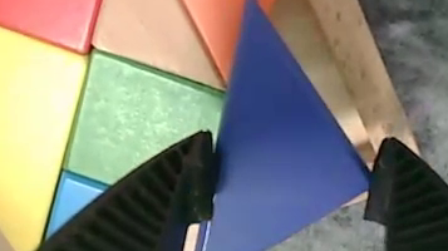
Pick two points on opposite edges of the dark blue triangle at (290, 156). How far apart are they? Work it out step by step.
True size: about 3.2 cm
Opposite edges: (216, 142), (367, 172)
Size in the image = sqrt((367 - 216)^2 + (172 - 142)^2) = 154 px
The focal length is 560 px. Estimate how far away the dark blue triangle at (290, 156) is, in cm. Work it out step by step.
Distance from the camera = focal length * true size / size in the image = 560 * 3.2 / 154 = 11.6 cm
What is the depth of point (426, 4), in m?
0.130
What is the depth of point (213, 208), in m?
0.119
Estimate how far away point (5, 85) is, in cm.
13.9
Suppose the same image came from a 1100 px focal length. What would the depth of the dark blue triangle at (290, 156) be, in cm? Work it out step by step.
Distance from the camera = focal length * true size / size in the image = 1100 * 3.2 / 154 = 22.9 cm
